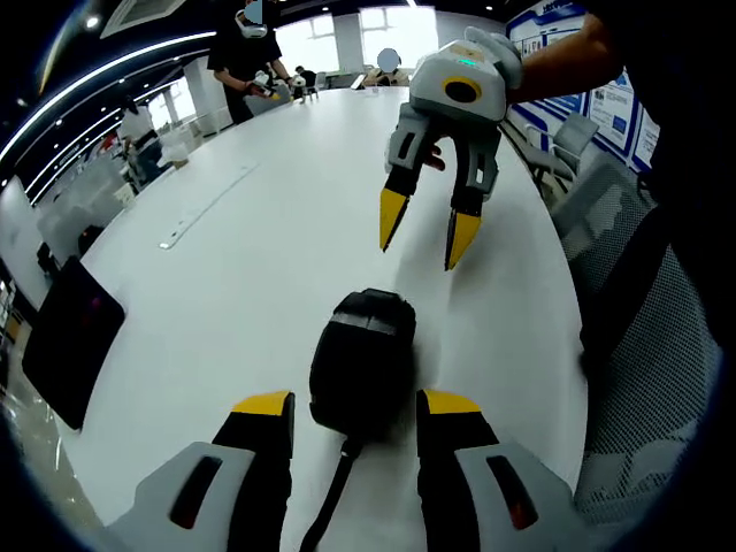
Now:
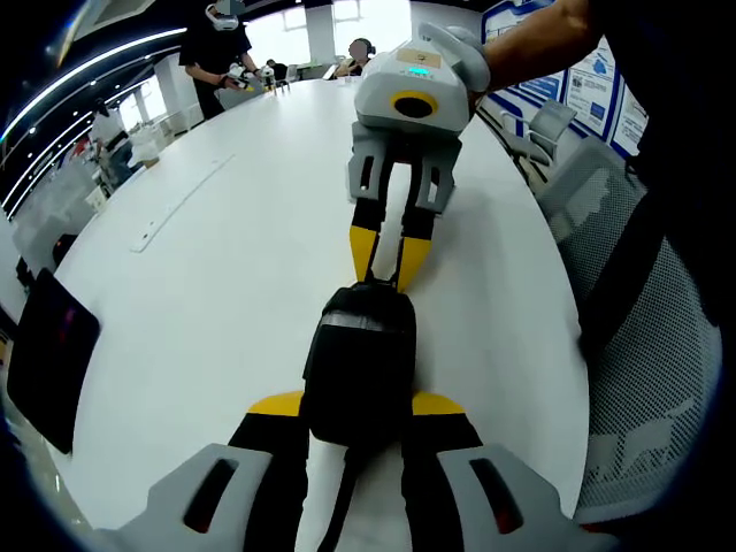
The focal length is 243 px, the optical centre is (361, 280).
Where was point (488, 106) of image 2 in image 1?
[513, 118]
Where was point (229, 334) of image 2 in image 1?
[251, 326]
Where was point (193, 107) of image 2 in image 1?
[222, 110]
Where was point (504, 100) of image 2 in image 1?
[529, 113]
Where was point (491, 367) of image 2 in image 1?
[491, 372]
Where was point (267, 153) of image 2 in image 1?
[295, 161]
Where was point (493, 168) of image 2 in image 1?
[511, 183]
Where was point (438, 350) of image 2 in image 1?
[442, 352]
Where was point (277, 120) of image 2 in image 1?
[307, 127]
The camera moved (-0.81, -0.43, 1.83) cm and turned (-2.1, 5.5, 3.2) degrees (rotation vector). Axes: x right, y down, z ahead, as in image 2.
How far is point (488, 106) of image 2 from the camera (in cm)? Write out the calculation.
Same point in image 1: (513, 118)
Lens distortion: too large to triangulate
Depth by eye ~ 282.7 cm
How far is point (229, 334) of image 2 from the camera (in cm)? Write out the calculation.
Same point in image 1: (251, 326)
Lens distortion: too large to triangulate
Depth by eye ~ 18.8 cm
